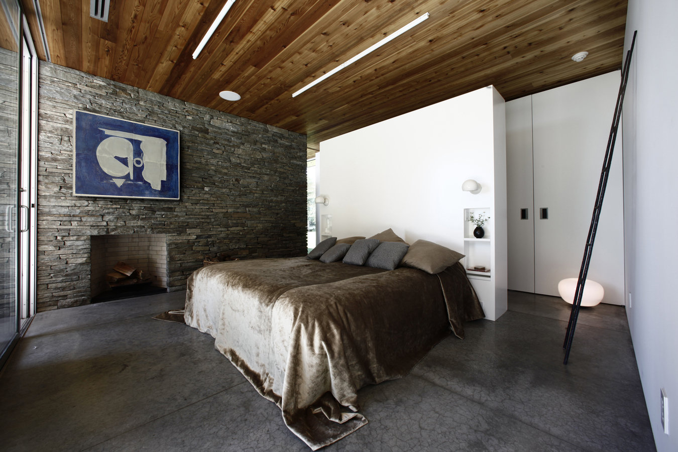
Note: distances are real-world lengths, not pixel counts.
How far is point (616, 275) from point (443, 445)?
367 centimetres

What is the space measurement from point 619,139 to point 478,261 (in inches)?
87.7

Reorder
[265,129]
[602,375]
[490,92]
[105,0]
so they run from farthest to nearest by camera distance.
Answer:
[265,129]
[490,92]
[105,0]
[602,375]

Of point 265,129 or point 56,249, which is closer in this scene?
point 56,249

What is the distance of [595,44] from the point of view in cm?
305

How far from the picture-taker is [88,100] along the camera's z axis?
12.1 feet

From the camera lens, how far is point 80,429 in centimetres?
147

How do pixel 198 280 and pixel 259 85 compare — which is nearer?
pixel 198 280

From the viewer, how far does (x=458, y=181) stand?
3336 mm

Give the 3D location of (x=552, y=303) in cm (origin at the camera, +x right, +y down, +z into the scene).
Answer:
(267, 97, 365)

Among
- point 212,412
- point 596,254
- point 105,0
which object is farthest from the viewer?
point 596,254

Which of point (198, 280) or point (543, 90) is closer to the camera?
point (198, 280)

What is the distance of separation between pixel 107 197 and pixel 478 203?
4.57 meters

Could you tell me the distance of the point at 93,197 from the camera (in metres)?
3.70

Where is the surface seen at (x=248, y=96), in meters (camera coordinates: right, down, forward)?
(-1.33, -1.92, 4.30)

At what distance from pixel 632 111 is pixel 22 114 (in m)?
5.67

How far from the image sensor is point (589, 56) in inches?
129

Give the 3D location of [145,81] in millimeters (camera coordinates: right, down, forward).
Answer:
(-2557, -1912, 3852)

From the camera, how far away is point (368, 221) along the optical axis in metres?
4.29

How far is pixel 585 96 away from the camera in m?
3.75

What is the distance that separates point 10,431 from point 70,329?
1.68 m

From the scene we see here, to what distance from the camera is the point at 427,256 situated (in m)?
2.82

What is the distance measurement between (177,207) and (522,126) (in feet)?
17.2
